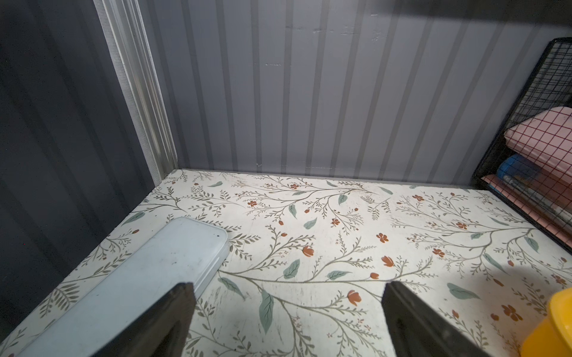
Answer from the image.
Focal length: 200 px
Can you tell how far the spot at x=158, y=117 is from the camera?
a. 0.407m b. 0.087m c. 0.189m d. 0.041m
a. 0.407m
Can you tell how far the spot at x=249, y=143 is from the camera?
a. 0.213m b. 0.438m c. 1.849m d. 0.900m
b. 0.438m
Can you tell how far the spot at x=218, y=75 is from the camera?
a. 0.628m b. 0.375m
b. 0.375m
